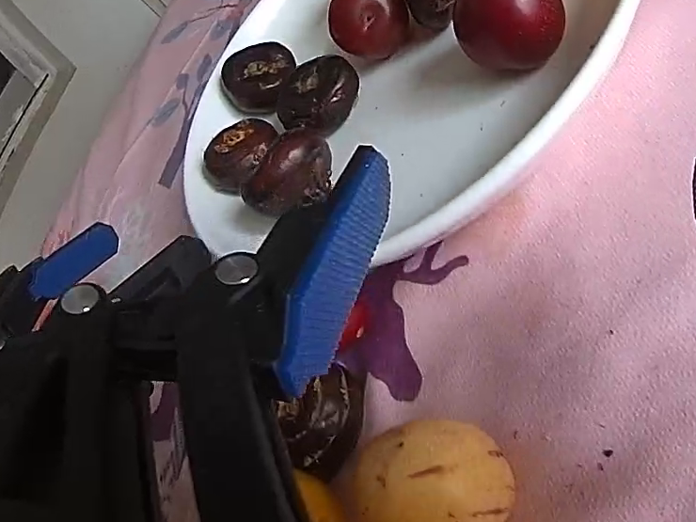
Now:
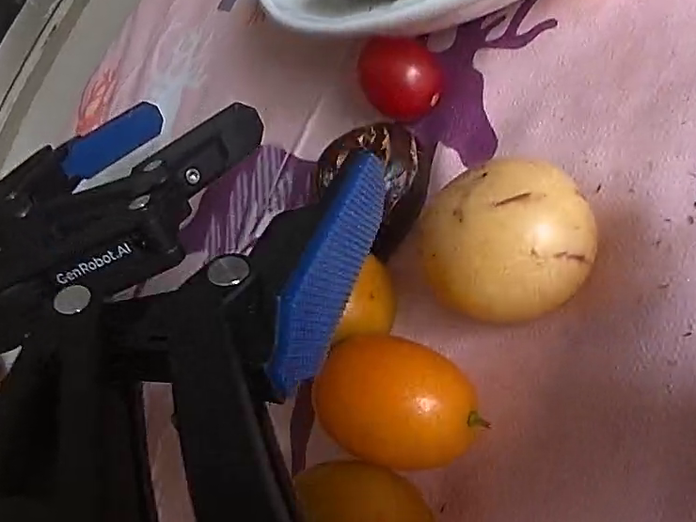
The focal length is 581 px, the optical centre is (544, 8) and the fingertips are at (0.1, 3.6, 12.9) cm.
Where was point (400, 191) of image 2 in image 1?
[336, 426]
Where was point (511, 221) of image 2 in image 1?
[428, 490]
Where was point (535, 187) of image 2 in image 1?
[447, 459]
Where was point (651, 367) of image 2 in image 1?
out of view
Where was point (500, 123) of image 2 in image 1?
[423, 361]
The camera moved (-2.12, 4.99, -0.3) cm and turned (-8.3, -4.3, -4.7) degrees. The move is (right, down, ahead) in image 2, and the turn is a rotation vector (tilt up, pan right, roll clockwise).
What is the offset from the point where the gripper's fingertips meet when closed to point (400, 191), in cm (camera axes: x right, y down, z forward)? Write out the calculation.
Match in image 1: (336, 426)
Lens distortion: too large to triangulate
Depth by eye: about 16.1 cm
Right of the camera: about -4.2 cm
Down from the camera: about 5.4 cm
Offset = (right, down, depth) - fingertips = (-4.2, 5.4, 16.1) - (0.1, 3.6, 12.9) = (-4.3, 1.8, 3.2) cm
Would closing now pinch that exact spot? no
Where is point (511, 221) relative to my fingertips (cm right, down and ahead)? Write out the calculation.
Match in image 1: (428, 490)
Lens distortion: too large to triangulate
Depth by eye: about 12.4 cm
Right of the camera: about -0.7 cm
Down from the camera: about 4.8 cm
Offset = (right, down, depth) - fingertips = (-0.7, 4.8, 12.4) - (0.1, 3.6, 12.9) = (-0.8, 1.2, -0.5) cm
Would closing now pinch that exact spot? yes
